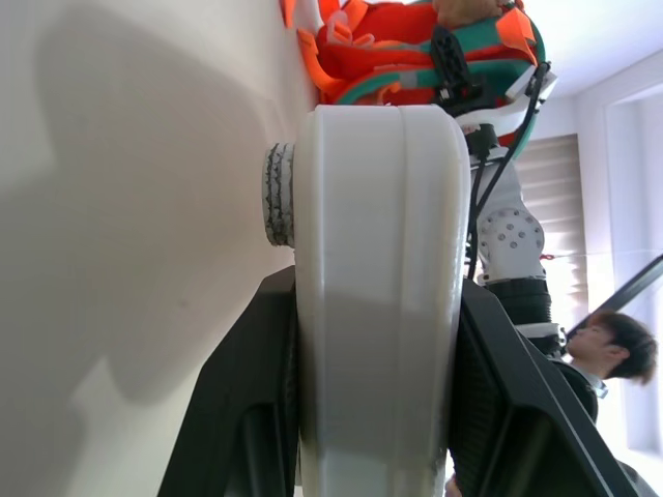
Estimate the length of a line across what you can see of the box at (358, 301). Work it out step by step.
Actual span: about 2.6 cm
Endpoints: (297, 301), (460, 301)
Span in the image = 460 - 297 = 163 px
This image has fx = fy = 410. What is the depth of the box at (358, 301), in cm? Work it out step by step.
Depth = focal length * actual span / span in the image = 410 * 2.6 / 163 = 6.5 cm
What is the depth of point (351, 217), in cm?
6.4
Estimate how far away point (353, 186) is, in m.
0.064
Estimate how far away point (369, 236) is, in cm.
6.4
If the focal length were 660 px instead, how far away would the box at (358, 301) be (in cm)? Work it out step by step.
Depth = focal length * actual span / span in the image = 660 * 2.6 / 163 = 10.5 cm
